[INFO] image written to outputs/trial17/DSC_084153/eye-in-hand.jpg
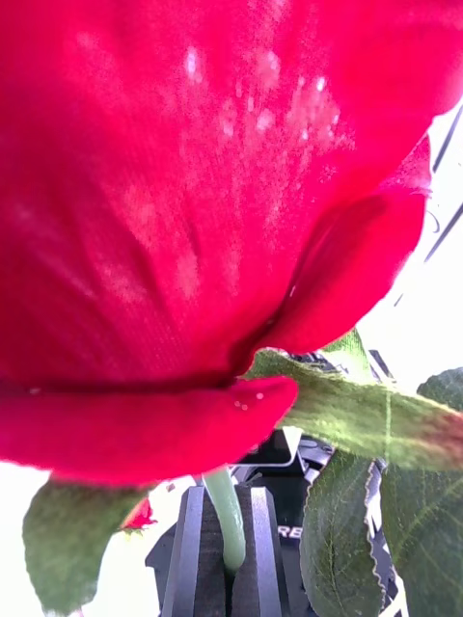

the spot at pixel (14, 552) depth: 44 centimetres
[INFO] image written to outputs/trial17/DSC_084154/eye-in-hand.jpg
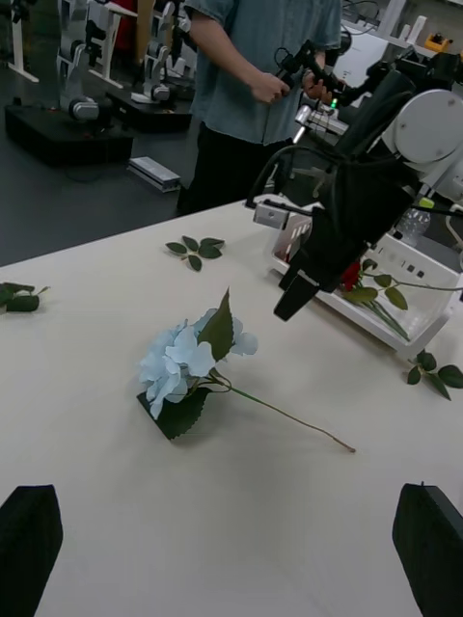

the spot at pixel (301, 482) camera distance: 46 centimetres
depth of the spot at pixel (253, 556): 38 centimetres
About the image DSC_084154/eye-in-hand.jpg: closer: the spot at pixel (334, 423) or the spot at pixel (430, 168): The spot at pixel (430, 168)
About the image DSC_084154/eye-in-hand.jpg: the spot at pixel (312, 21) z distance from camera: 121 centimetres
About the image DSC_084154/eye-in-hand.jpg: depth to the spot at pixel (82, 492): 38 centimetres
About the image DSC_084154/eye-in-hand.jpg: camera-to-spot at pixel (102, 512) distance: 37 centimetres
